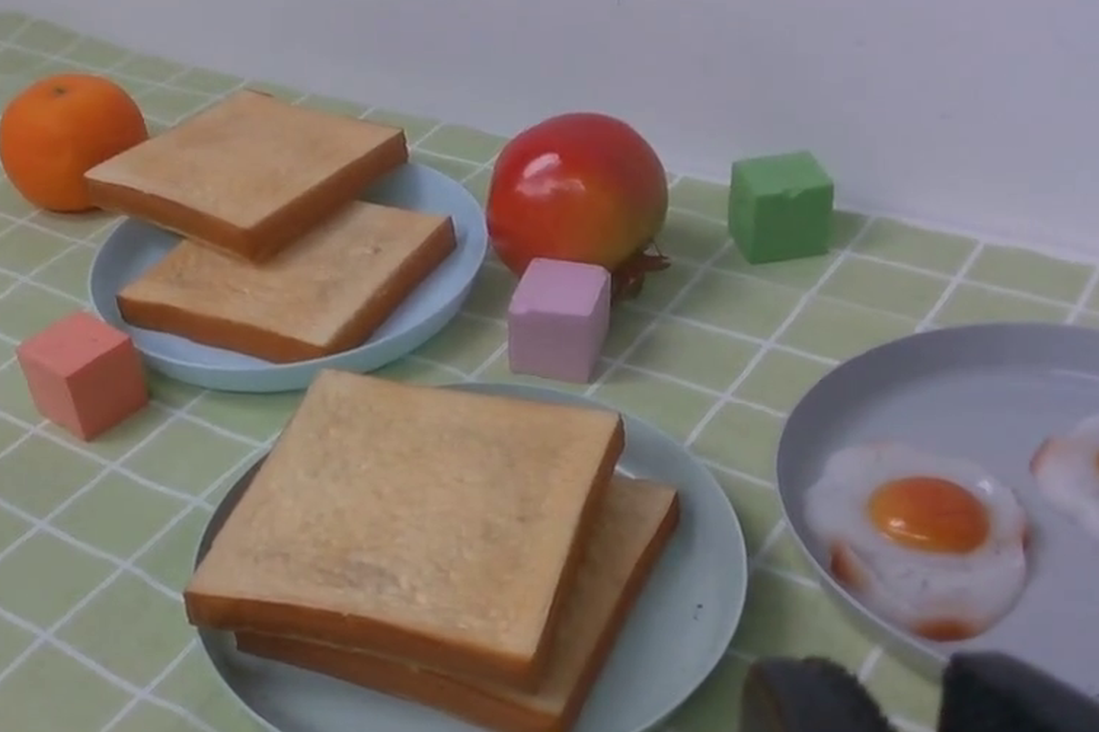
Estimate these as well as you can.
**Judging by the image, how wide do you think the orange is?
A: 1.8 cm
B: 3.6 cm
C: 0.9 cm
D: 7.4 cm**
D

